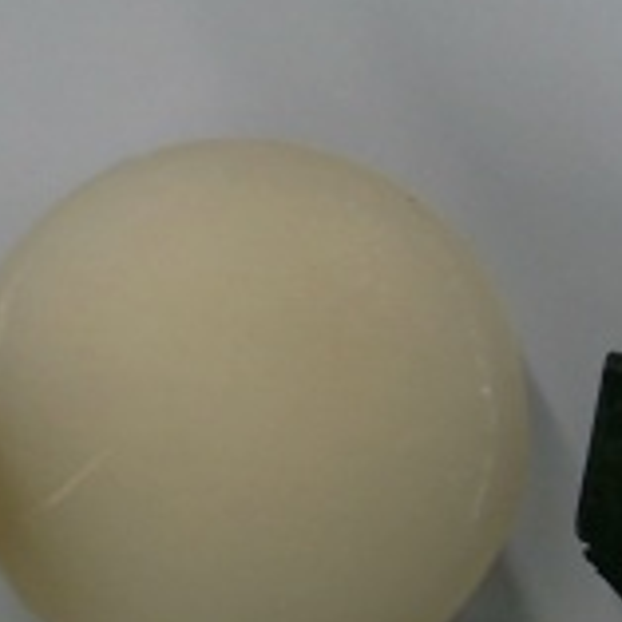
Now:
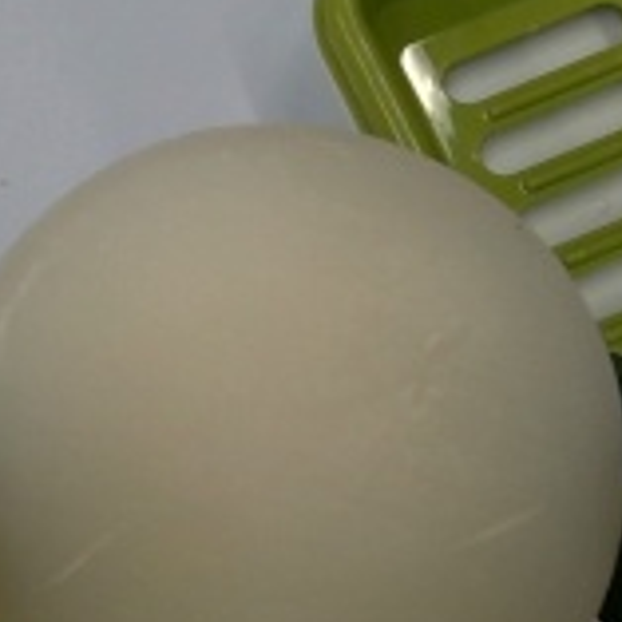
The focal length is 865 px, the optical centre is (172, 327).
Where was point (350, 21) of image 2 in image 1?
out of view
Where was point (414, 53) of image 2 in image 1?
out of view
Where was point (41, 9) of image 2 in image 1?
out of view
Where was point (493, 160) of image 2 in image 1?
out of view
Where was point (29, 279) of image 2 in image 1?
moved
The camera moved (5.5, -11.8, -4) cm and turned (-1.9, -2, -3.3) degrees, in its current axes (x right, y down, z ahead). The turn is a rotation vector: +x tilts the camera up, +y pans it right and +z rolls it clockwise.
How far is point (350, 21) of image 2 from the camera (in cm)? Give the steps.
Match in image 1: out of view, so can't triangulate
Depth by eye ≈ 15.7 cm
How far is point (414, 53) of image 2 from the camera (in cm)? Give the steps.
Match in image 1: out of view, so can't triangulate
Depth by eye ≈ 18.2 cm
